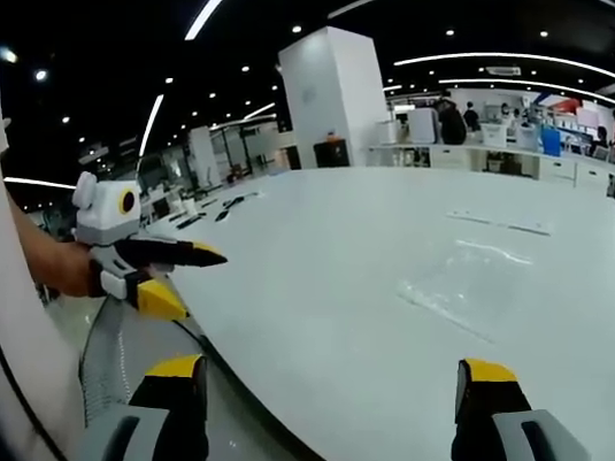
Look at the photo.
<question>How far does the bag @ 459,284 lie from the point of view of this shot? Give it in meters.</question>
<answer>Its depth is about 0.315 meters.</answer>
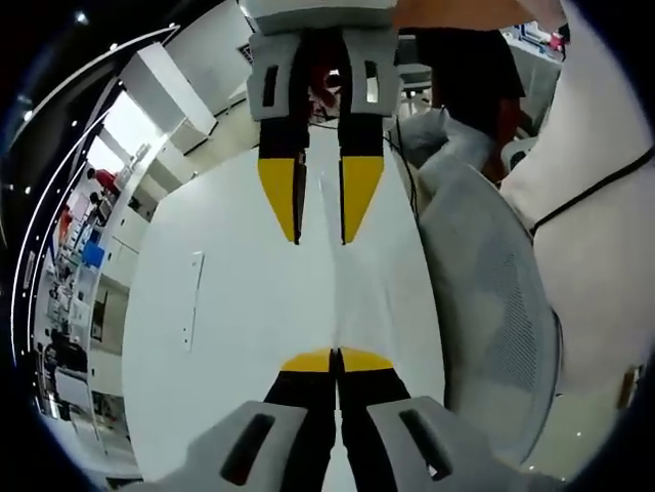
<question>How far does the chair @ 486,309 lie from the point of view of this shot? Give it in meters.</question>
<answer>Its depth is about 0.250 meters.</answer>
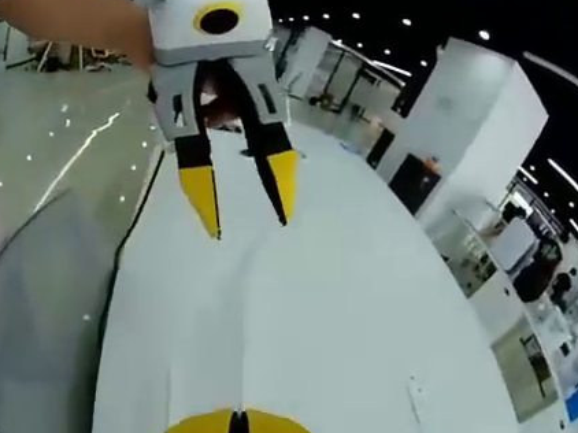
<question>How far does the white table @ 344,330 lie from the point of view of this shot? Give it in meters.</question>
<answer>Its depth is about 0.541 meters.</answer>
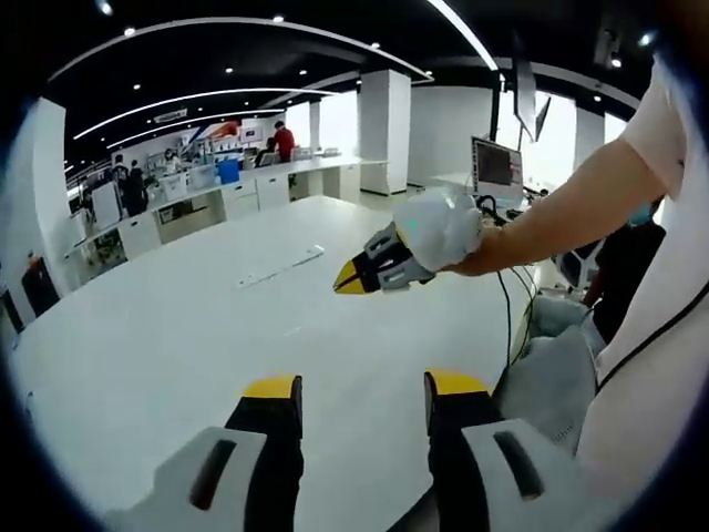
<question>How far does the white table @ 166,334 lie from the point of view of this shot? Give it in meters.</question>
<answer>Its depth is about 0.378 meters.</answer>
